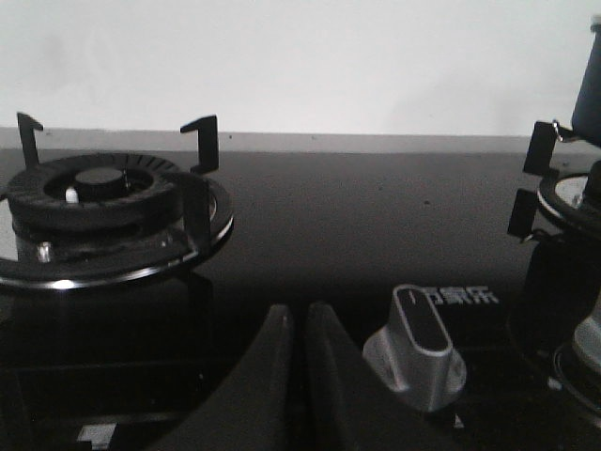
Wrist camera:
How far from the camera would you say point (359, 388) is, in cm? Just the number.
7.7
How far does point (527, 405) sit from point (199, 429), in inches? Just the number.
7.2
